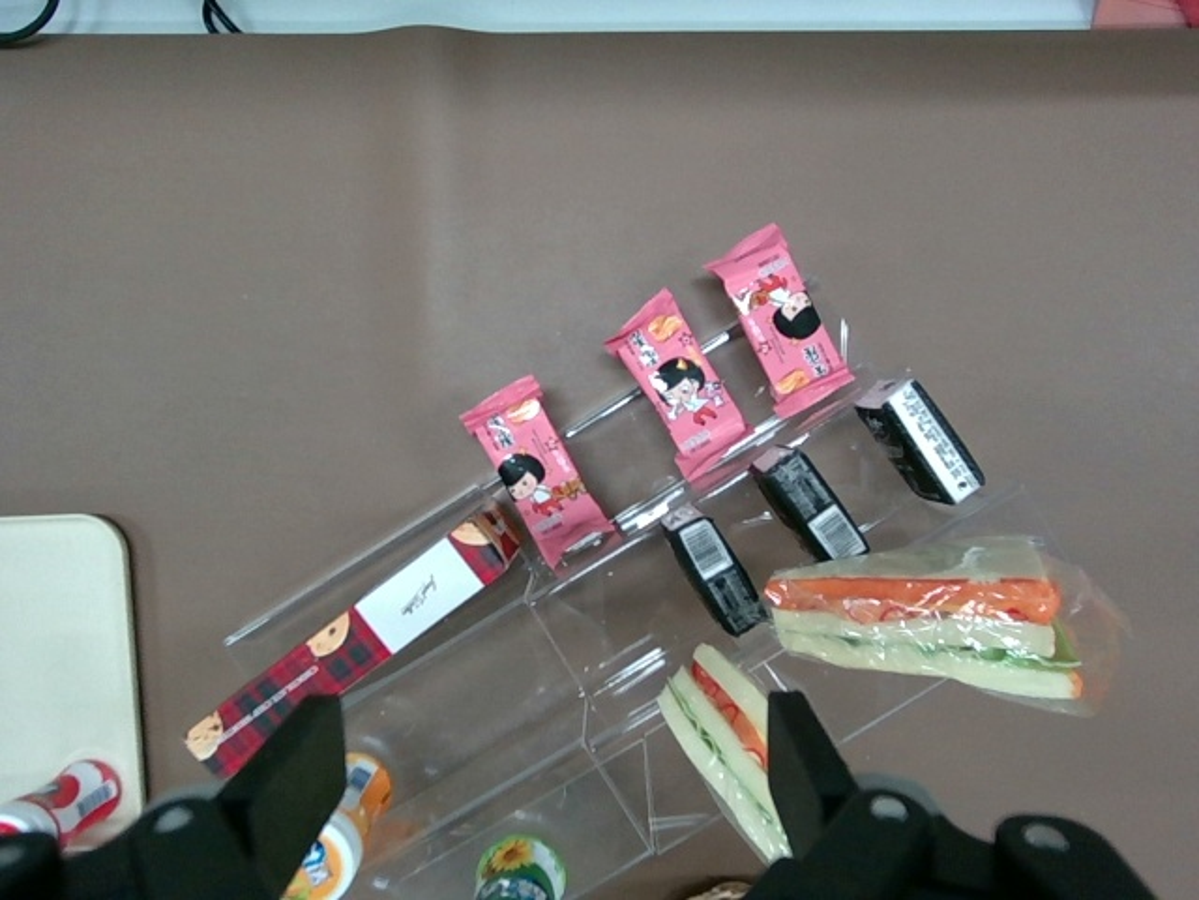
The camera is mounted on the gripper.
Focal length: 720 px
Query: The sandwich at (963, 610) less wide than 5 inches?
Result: Yes.
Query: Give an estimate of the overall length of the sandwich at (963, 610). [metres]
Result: 0.140
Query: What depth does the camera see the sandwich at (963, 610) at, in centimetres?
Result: 32.7
